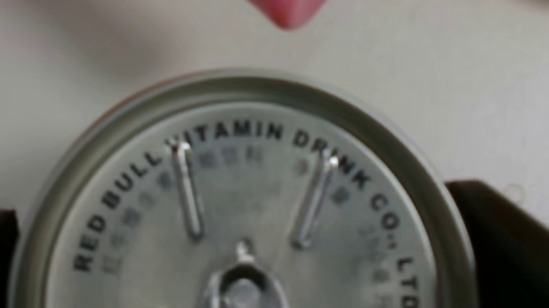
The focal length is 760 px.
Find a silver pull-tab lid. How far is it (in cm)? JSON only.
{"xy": [241, 229], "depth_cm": 9.9}
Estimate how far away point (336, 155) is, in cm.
10.1
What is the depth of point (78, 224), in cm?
9.8
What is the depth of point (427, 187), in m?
0.101
